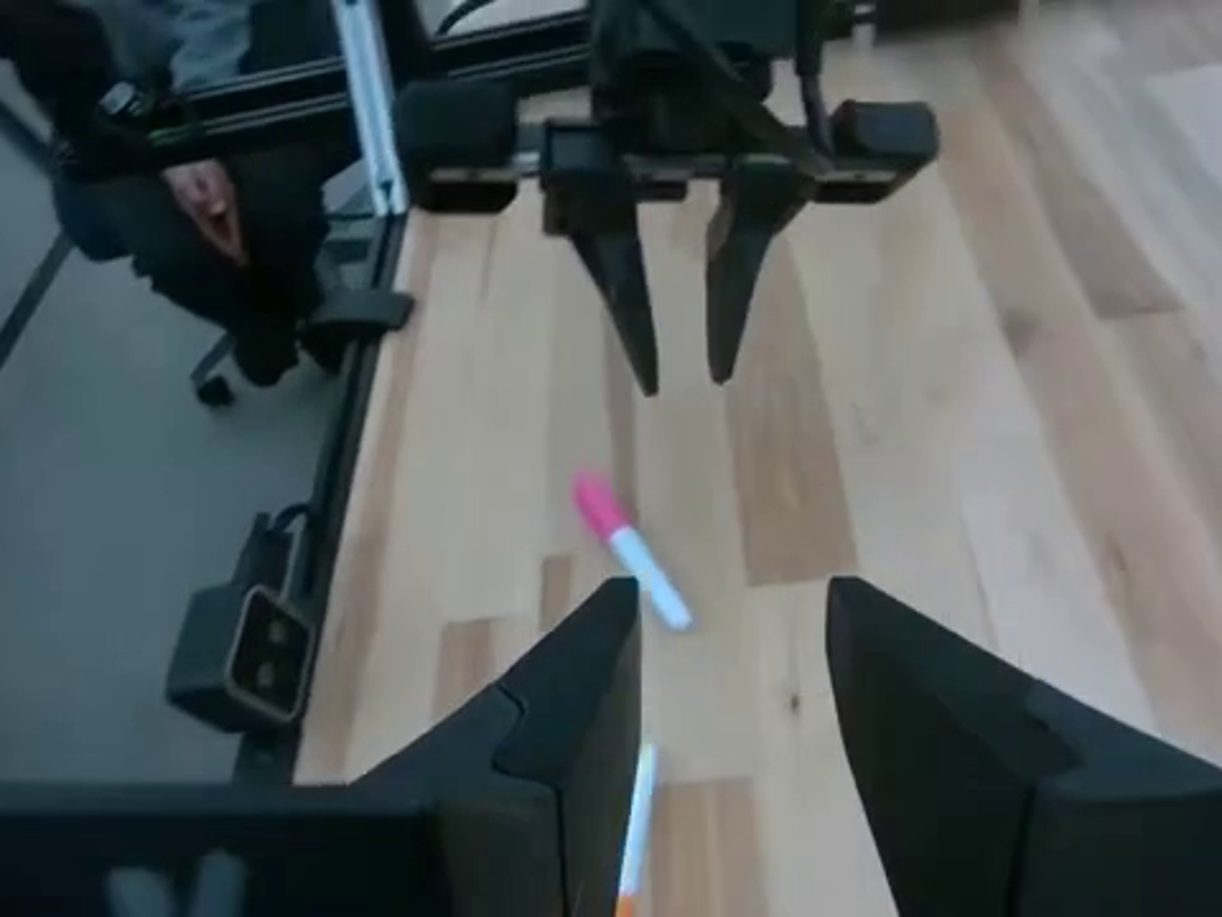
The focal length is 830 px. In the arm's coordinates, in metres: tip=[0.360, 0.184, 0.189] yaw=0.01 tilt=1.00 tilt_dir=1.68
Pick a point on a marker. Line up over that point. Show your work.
Marker: pixel (591, 492)
Going straight down, the gripper lands at: (782, 881)
Error right in the picture ≈ -0.071 m
Error up in the picture ≈ 0.159 m
Picture right, in the arm's axes = (cos(yaw), sin(yaw)) = (cos(0.01), sin(0.01)) = (1.000, 0.010)
Picture up, in the arm's axes = (-sin(yaw), cos(yaw)) = (-0.010, 1.000)
Move = error right × picture right + error up × picture up = -0.071 × (1.000, 0.010) + 0.159 × (-0.010, 1.000) = (-0.073, 0.158) m
Target = tip + move = (0.360, 0.184) + (-0.073, 0.158) = (0.287, 0.342) m
Distance to move = √((-0.073)² + 0.158²) = 0.174 m
Already lined up (within 0.02 m)? 0.174 ≥ 0.02, so no
